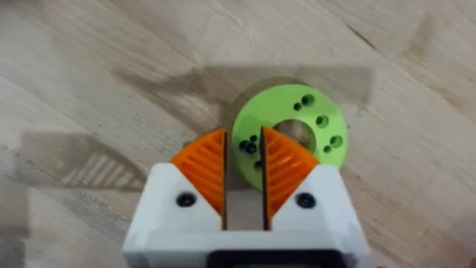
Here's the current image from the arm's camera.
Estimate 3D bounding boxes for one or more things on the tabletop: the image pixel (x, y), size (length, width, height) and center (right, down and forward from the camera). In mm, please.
- green ring-shaped disc: [271, 106], [83, 62, 43], [35, -4, 200] mm

